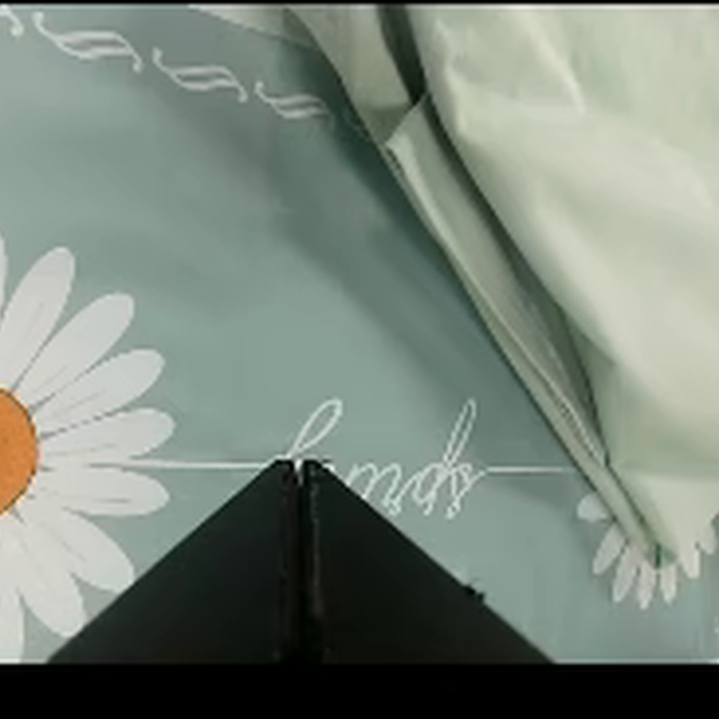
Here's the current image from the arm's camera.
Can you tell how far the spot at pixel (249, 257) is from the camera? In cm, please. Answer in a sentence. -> In camera coordinates, the spot at pixel (249, 257) has a depth of 28.9cm.
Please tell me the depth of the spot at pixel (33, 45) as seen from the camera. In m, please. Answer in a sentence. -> The distance between the lens and the spot at pixel (33, 45) is 0.242m.
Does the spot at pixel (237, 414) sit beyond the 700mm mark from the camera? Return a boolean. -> False
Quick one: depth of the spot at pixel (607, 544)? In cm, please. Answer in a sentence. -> Seen from the camera, the spot at pixel (607, 544) lies at a depth of 41.2cm.
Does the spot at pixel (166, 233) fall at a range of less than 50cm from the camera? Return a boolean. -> True
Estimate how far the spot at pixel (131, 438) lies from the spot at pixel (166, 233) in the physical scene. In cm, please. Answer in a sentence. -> As the crow flies, the spot at pixel (166, 233) to the spot at pixel (131, 438) is 6.0cm.
